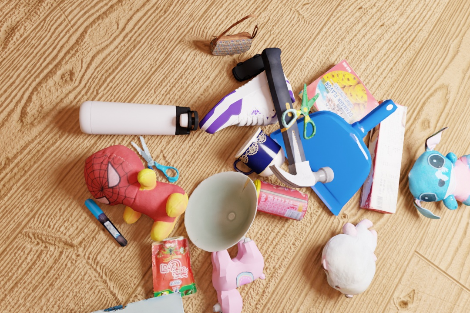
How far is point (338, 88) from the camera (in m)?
0.953
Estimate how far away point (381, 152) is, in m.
0.954
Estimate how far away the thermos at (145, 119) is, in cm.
82.6
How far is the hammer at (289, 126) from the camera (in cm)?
86.2
